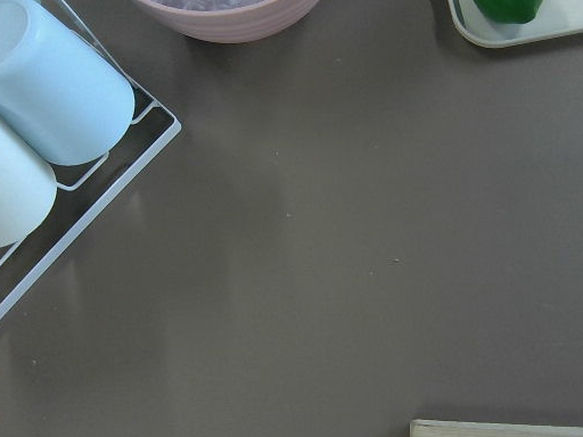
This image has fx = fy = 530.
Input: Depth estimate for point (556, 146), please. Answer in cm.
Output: approximately 41.0 cm
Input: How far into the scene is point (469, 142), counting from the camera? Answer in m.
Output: approximately 0.418 m
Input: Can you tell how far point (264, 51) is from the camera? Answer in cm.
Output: approximately 45.5 cm
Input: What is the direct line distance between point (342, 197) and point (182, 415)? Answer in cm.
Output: approximately 20.5 cm
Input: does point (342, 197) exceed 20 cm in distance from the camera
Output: yes
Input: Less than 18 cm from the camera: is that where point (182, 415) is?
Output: no
